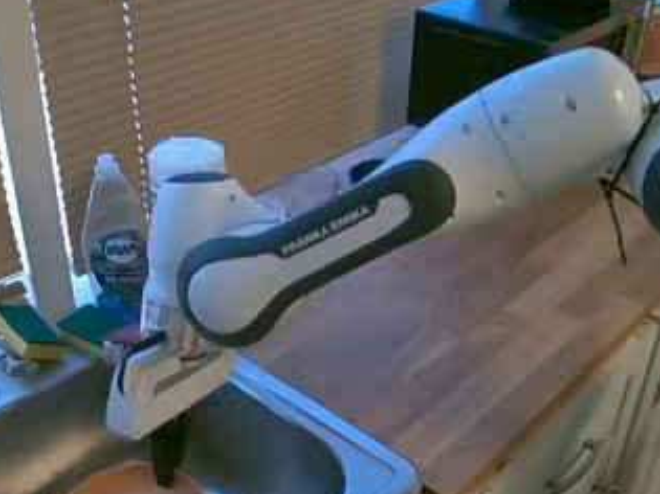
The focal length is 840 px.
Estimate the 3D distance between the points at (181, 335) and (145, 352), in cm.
4.0
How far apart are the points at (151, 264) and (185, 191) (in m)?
0.09
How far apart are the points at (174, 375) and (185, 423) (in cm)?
8.3
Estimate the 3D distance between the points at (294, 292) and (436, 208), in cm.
13.9
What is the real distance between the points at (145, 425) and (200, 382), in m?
0.10
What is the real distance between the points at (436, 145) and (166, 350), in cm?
34.4
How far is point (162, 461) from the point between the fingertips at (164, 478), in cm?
3.0
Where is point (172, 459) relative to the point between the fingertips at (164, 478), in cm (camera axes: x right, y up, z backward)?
1.1, 2.6, 1.8
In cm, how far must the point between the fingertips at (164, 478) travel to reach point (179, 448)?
4.1
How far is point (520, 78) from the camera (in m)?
0.70
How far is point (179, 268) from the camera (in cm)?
83.0
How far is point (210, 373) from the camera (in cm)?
93.6
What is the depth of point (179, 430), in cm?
91.6
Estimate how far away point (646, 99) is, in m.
0.69
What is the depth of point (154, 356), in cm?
83.5
